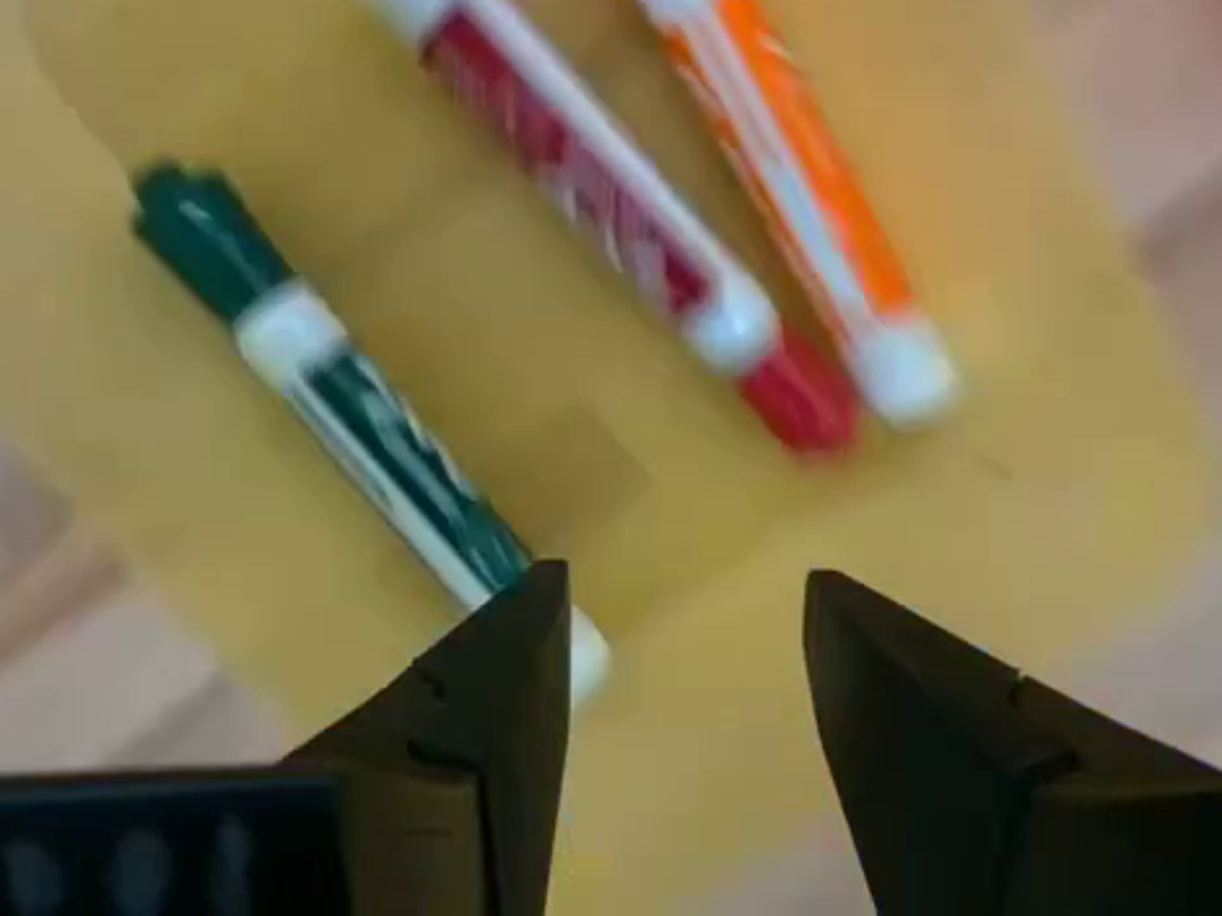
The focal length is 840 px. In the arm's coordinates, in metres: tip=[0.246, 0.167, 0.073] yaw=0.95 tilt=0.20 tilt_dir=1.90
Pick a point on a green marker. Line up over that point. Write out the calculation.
Green marker: at (346, 408)
Where the gripper would land: (632, 487)
Gap right in the picture ~ -0.053 m
Gap up in the picture ~ 0.020 m
Picture right, in the arm's axes = (cos(yaw), sin(yaw)) = (cos(0.95), sin(0.95)) = (0.582, 0.813)
Picture up, in the arm's axes = (-sin(yaw), cos(yaw)) = (-0.813, 0.582)
Move = gap right * picture right + gap up * picture up = -0.053 * (0.582, 0.813) + 0.020 * (-0.813, 0.582) = (-0.047, -0.031) m
Goal = tip + move = (0.246, 0.167) + (-0.047, -0.031) = (0.199, 0.136) m
Distance to move = sqrt((-0.047)**2 + (-0.031)**2) = 0.056 m
Lined up before the move (within 0.02 m)? 0.056 >= 0.02, so no
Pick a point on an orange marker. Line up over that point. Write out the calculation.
Orange marker: at (795, 175)
Where the gripper would land: (632, 487)
Gap right in the picture ~ 0.026 m
Gap up in the picture ~ 0.060 m
Picture right, in the arm's axes = (cos(yaw), sin(yaw)) = (cos(0.95), sin(0.95)) = (0.582, 0.813)
Picture up, in the arm's axes = (-sin(yaw), cos(yaw)) = (-0.813, 0.582)
Move = gap right * picture right + gap up * picture up = 0.026 * (0.582, 0.813) + 0.060 * (-0.813, 0.582) = (-0.034, 0.056) m
Goal = tip + move = (0.246, 0.167) + (-0.034, 0.056) = (0.212, 0.223) m
Distance to move = sqrt((-0.034)**2 + 0.056**2) = 0.066 m
Lined up before the move (within 0.02 m)? 0.066 >= 0.02, so no
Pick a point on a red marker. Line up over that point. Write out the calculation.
Red marker: at (629, 229)
Where the gripper would land: (632, 487)
Gap right in the picture ~ -0.003 m
Gap up in the picture ~ 0.051 m
Picture right, in the arm's axes = (cos(yaw), sin(yaw)) = (cos(0.95), sin(0.95)) = (0.582, 0.813)
Picture up, in the arm's axes = (-sin(yaw), cos(yaw)) = (-0.813, 0.582)
Move = gap right * picture right + gap up * picture up = -0.003 * (0.582, 0.813) + 0.051 * (-0.813, 0.582) = (-0.043, 0.027) m
Goal = tip + move = (0.246, 0.167) + (-0.043, 0.027) = (0.203, 0.194) m
Distance to move = sqrt((-0.043)**2 + 0.027**2) = 0.051 m
Lined up before the move (within 0.02 m)? 0.051 >= 0.02, so no
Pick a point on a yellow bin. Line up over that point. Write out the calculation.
Yellow bin: at (1031, 554)
Where the gripper would land: (632, 487)
Gap right in the picture ~ 0.094 m
Gap up in the picture ~ -0.020 m
Picture right, in the arm's axes = (cos(yaw), sin(yaw)) = (cos(0.95), sin(0.95)) = (0.582, 0.813)
Picture up, in the arm's axes = (-sin(yaw), cos(yaw)) = (-0.813, 0.582)
Move = gap right * picture right + gap up * picture up = 0.094 * (0.582, 0.813) + (-0.020) * (-0.813, 0.582) = (0.071, 0.065) m
Goal = tip + move = (0.246, 0.167) + (0.071, 0.065) = (0.317, 0.232) m
Distance to move = sqrt(0.071**2 + 0.065**2) = 0.096 m
Lined up before the move (within 0.02 m)? 0.096 >= 0.02, so no
